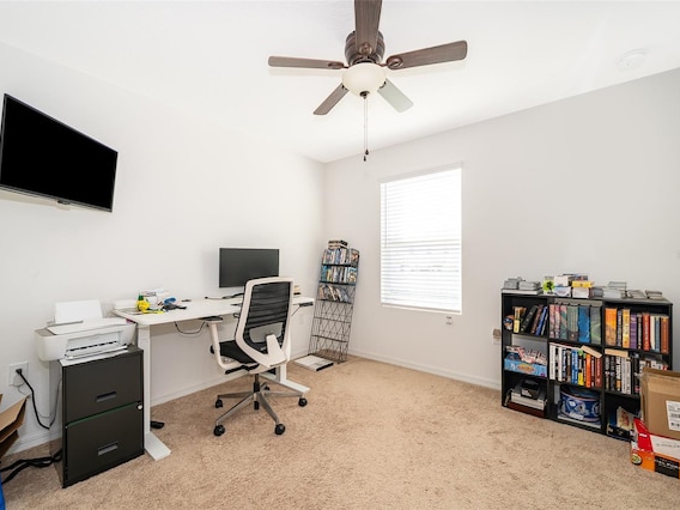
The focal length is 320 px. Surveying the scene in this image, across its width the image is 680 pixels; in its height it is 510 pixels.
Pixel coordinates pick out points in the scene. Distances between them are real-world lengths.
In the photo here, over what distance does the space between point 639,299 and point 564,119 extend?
1.56 metres

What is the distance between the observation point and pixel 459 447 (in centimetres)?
212

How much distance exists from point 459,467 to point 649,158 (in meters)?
2.59

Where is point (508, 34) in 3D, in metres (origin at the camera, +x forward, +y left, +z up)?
(1.93, -1.01, 1.33)

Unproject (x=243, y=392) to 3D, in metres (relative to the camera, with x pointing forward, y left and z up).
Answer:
(2.84, 0.87, -1.23)

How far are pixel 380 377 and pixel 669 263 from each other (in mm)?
2517

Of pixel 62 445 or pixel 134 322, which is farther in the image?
pixel 134 322

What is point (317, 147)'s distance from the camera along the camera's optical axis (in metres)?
3.88

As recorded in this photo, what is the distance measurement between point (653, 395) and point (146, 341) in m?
3.21

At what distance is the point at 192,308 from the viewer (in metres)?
2.48

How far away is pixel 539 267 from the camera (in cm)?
282

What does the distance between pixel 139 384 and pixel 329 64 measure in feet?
7.32

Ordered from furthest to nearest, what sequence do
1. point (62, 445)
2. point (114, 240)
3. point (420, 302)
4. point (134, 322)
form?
point (420, 302)
point (114, 240)
point (134, 322)
point (62, 445)

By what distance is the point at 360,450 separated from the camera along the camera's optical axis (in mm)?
2072

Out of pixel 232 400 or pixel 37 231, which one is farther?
pixel 232 400

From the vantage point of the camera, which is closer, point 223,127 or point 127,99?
point 127,99

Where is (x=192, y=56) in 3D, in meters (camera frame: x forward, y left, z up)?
(2.14, 1.01, 1.35)

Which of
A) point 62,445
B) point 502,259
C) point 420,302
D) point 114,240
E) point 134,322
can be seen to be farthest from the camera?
point 420,302

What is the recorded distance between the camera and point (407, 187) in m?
3.71

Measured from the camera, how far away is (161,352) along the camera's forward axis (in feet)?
9.03

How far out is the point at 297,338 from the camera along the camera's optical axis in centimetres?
404

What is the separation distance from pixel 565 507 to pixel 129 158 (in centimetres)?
365

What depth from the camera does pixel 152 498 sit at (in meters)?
1.65
